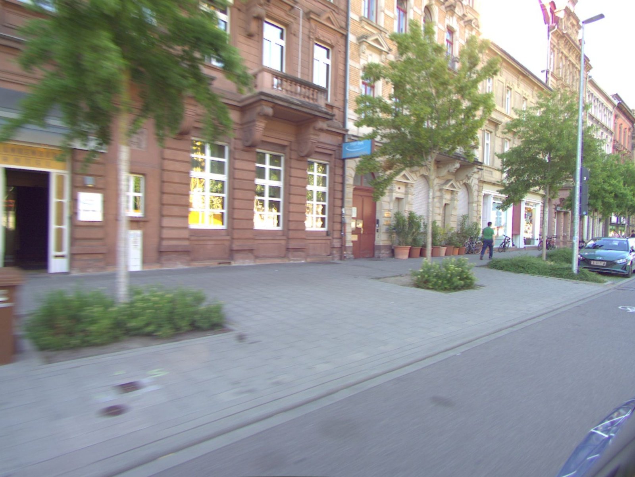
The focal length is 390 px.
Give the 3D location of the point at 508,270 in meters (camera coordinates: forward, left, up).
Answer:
(14.59, -6.75, -1.08)

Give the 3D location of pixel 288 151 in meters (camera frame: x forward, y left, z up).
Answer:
(13.82, 1.02, 2.95)

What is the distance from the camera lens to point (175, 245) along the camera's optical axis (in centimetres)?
1075

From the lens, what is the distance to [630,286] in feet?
42.7

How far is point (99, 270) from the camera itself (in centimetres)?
937

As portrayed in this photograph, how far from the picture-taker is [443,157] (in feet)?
67.0

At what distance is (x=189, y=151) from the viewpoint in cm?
1198

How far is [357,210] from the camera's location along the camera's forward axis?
1700 centimetres

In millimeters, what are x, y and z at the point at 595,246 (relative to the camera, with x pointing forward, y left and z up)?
(16730, -11098, -292)

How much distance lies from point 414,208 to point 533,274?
6908 millimetres

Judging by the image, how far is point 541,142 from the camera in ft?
54.9

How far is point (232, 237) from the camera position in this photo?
12262 mm

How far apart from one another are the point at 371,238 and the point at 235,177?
757cm

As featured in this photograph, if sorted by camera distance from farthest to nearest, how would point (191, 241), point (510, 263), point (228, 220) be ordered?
point (510, 263), point (228, 220), point (191, 241)

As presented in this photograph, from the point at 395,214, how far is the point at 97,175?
12456 mm

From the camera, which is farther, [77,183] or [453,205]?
[453,205]

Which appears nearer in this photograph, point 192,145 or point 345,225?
point 192,145

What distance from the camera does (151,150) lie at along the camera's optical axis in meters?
10.4

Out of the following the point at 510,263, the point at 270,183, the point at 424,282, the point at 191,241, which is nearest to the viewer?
the point at 424,282

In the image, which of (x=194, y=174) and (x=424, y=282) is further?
(x=194, y=174)

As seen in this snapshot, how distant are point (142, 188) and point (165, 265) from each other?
211 cm

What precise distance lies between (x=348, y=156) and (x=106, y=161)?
29.9 feet

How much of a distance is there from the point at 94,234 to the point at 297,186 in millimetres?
6906
